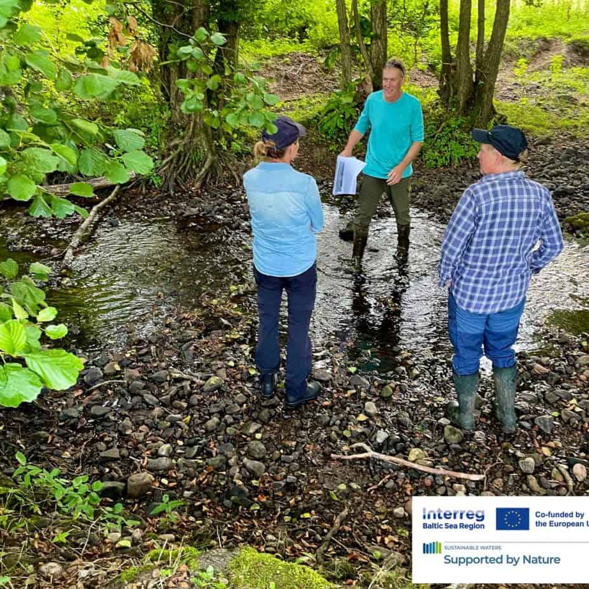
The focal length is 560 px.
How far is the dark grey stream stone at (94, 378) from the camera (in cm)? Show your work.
Endpoints: (84, 382), (100, 369)
True size ~ 16.7 cm
Size in the image = sqrt((100 - 84)**2 + (382 - 369)**2) = 21 px
Distance = focal length * true size / size in the image = 560 * 16.7 / 21 = 445.3 cm
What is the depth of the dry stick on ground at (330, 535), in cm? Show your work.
Endpoints: (347, 506), (316, 560)
True size ~ 35.1 cm
Size in the image = sqrt((347 - 316)**2 + (560 - 506)**2) = 62 px
Distance = focal length * true size / size in the image = 560 * 35.1 / 62 = 317.0 cm
